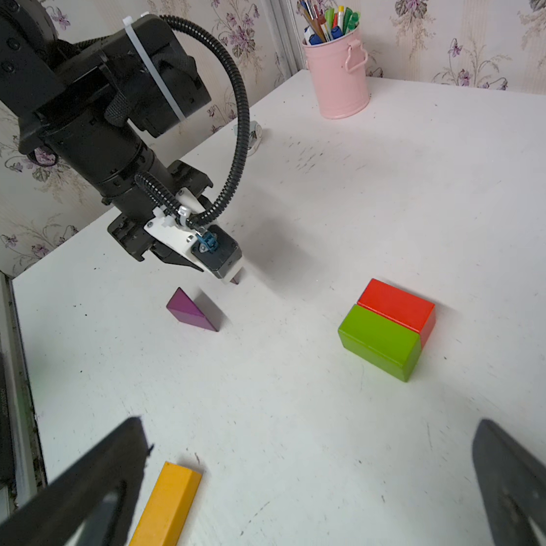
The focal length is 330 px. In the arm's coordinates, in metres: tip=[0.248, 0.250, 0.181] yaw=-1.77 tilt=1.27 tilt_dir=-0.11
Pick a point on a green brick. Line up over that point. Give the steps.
Green brick: at (384, 343)
Where the gripper would land: (379, 532)
Error right in the picture ~ 0.025 m
Error up in the picture ~ 0.106 m
Picture right, in the arm's axes = (cos(yaw), sin(yaw)) = (cos(-1.77), sin(-1.77)) = (-0.198, -0.980)
Picture up, in the arm's axes = (-sin(yaw), cos(yaw)) = (0.980, -0.198)
Move = error right * picture right + error up * picture up = 0.025 * (-0.198, -0.980) + 0.106 * (0.980, -0.198) = (0.099, -0.045) m
New position = tip + move = (0.248, 0.250) + (0.099, -0.045) = (0.347, 0.205) m
Length of the move = sqrt(0.099**2 + (-0.045)**2) = 0.109 m
Lined up to begin with (within 0.02 m)? 0.109 >= 0.02, so no
